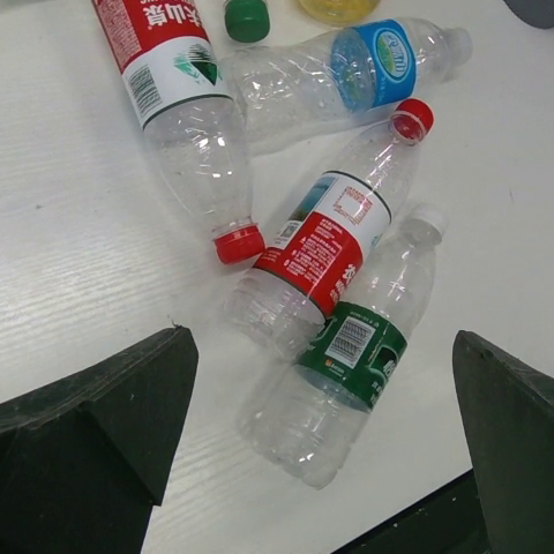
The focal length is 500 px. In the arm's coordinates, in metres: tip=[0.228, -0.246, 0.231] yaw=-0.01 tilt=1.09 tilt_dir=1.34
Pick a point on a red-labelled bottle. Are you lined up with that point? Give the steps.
Red-labelled bottle: at (321, 245)
Going straight down, the gripper lands at: (210, 350)
Error right in the image: about 0.059 m
Error up in the image: about 0.070 m
Image right, in the arm's axes = (cos(yaw), sin(yaw)) = (cos(-0.01), sin(-0.01)) = (1.000, -0.010)
Image up, in the arm's axes = (-sin(yaw), cos(yaw)) = (0.010, 1.000)
Move = error right * image right + error up * image up = 0.059 * (1.000, -0.010) + 0.070 * (0.010, 1.000) = (0.060, 0.069) m
New position = tip + move = (0.228, -0.246) + (0.060, 0.069) = (0.288, -0.177) m
Length of the move = sqrt(0.060^2 + 0.069^2) = 0.091 m
Lined up (within 0.02 m)? 0.091 >= 0.02, so no
